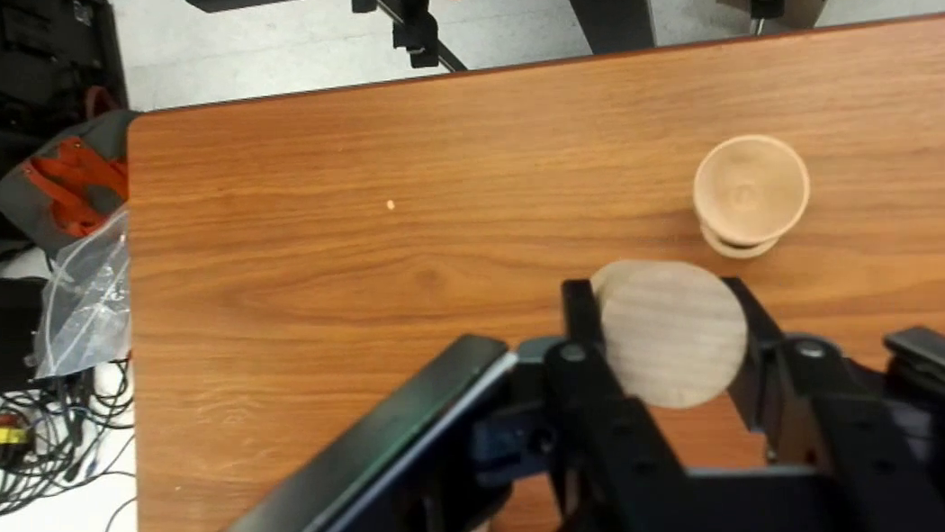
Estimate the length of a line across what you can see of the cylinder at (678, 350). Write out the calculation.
Physical size ≈ 3.1 cm
Opposite edges: (659, 260), (691, 407)
Apparent size = √((691 − 659)² + (407 − 260)²) = 150 px
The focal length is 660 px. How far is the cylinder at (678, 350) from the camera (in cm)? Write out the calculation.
Distance from the camera = focal length × physical size / apparent size = 660 × 3.1 / 150 = 13.6 cm
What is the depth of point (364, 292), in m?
0.389
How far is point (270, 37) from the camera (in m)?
1.263
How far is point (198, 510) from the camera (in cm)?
40.8
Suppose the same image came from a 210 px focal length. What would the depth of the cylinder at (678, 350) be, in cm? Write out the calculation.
Distance from the camera = focal length × physical size / apparent size = 210 × 3.1 / 150 = 4.3 cm
